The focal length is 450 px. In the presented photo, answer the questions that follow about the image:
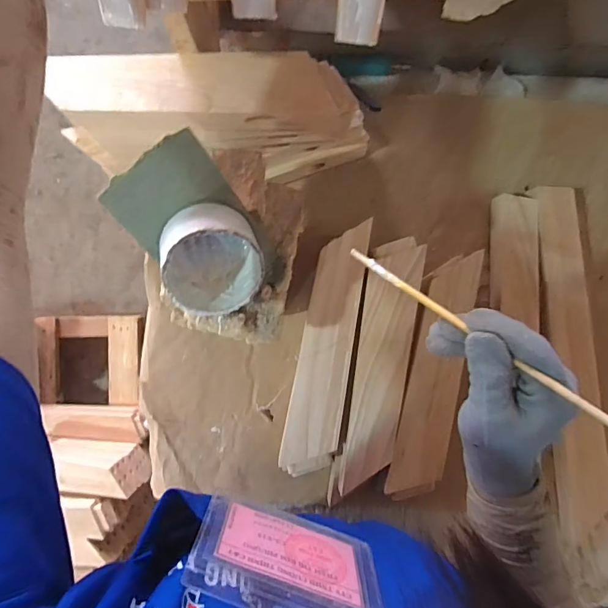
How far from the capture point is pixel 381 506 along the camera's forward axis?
597 millimetres

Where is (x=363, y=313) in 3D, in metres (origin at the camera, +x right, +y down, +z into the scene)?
(0.069, 0.011, 0.529)

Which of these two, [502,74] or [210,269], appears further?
[502,74]

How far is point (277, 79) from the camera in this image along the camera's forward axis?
408mm

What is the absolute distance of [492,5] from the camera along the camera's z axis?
32.4 centimetres

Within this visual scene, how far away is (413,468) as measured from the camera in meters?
0.53

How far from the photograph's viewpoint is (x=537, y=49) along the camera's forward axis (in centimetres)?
57.0

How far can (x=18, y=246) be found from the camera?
8.77 inches

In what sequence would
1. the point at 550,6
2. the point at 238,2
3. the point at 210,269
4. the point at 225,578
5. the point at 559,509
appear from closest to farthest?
the point at 225,578, the point at 238,2, the point at 210,269, the point at 550,6, the point at 559,509

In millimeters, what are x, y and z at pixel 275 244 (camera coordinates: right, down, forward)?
(-28, -58, 442)

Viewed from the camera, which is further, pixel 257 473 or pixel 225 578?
pixel 257 473

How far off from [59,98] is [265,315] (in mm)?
275

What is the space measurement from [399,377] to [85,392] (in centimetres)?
107.8

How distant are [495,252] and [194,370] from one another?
41.0 centimetres

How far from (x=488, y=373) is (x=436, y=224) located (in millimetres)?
356

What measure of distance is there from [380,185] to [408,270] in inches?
5.31

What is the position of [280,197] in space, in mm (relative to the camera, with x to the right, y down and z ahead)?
(-23, -104, 440)

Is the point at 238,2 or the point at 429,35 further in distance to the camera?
the point at 429,35

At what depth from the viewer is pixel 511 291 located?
1.819 ft

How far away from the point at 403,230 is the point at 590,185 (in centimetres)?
25.8

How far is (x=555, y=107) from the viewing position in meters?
0.57

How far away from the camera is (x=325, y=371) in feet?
1.71

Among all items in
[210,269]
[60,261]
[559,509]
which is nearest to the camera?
[210,269]
